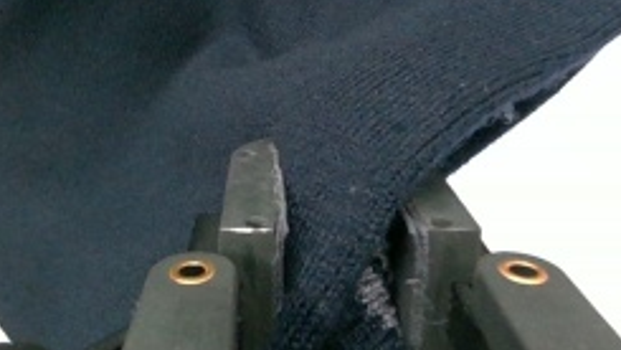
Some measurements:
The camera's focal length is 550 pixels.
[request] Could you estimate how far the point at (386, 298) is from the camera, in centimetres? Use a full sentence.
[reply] The estimated depth of the point at (386, 298) from the camera is 8.7 centimetres.
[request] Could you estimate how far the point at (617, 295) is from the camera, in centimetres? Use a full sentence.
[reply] The estimated depth of the point at (617, 295) from the camera is 26.3 centimetres.
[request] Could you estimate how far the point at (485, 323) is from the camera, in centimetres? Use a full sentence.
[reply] The estimated depth of the point at (485, 323) from the camera is 6.8 centimetres.
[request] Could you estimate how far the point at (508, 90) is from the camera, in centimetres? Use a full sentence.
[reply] The estimated depth of the point at (508, 90) from the camera is 8.9 centimetres.
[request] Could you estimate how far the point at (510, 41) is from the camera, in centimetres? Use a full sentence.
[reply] The estimated depth of the point at (510, 41) from the camera is 9.3 centimetres.
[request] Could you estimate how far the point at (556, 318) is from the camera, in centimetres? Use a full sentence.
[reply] The estimated depth of the point at (556, 318) from the camera is 6.4 centimetres.
